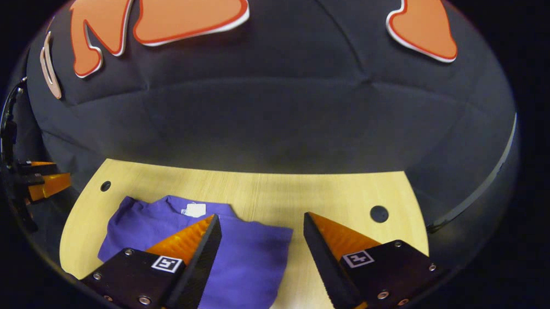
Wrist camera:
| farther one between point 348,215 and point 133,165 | point 133,165 |
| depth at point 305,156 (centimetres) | 36.3 |
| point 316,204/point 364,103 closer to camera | point 364,103 |
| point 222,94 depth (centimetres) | 22.1 |
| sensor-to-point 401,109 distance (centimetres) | 22.9 |
